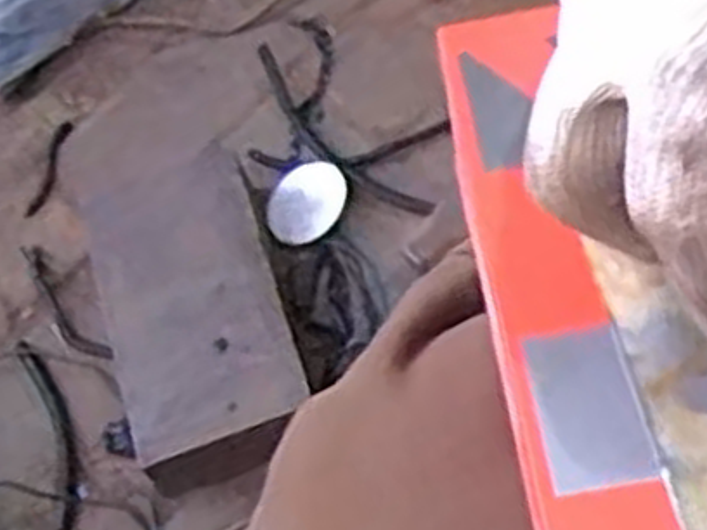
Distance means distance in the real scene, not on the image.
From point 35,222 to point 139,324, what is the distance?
6.46 inches

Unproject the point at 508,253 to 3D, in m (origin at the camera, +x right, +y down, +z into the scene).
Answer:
(0.032, -0.002, 0.260)

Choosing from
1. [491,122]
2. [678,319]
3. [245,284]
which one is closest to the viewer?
[678,319]

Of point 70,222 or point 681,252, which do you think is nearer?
point 681,252

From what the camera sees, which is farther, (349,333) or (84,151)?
(84,151)

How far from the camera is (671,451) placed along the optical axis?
0.768 feet

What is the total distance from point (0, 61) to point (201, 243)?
9.78 inches

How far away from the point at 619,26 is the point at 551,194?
0.033m

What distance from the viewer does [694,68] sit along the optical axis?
0.203m

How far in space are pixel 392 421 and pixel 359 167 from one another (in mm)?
620

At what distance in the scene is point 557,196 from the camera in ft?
0.759

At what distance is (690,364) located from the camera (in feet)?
0.798

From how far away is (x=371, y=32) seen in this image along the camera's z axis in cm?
100.3

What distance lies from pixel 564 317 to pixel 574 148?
0.040 metres

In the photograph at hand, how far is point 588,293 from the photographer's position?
25.3 centimetres

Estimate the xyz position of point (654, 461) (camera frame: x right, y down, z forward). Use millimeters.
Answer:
(57, 37, 234)

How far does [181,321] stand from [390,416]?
52.8 centimetres

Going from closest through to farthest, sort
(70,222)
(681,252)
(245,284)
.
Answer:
(681,252)
(245,284)
(70,222)

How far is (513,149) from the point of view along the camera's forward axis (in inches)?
10.76

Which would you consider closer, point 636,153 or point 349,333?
point 636,153

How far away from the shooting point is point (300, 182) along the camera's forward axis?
920mm

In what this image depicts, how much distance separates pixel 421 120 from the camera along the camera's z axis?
3.128 feet

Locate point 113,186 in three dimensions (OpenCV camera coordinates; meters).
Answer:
(-0.171, -0.056, 0.905)
